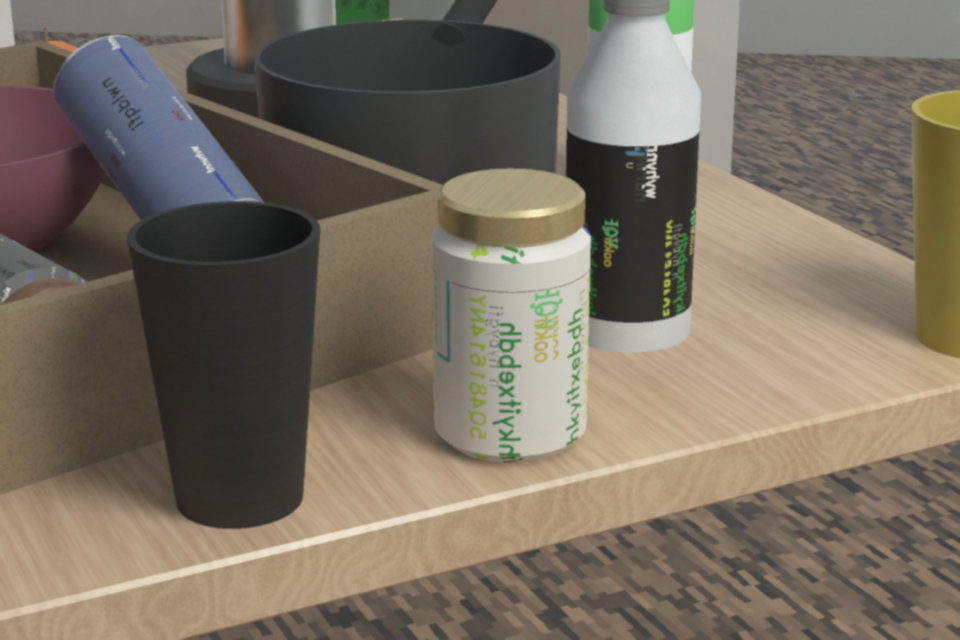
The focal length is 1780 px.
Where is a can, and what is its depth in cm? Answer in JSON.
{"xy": [144, 129], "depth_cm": 86.4}
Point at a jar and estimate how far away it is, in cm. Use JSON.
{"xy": [510, 314], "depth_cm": 70.4}
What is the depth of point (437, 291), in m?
0.722
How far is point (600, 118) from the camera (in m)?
0.805
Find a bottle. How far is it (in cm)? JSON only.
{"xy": [636, 177], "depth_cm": 81.0}
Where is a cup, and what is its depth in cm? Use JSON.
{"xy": [230, 353], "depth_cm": 64.9}
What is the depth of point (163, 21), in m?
4.241
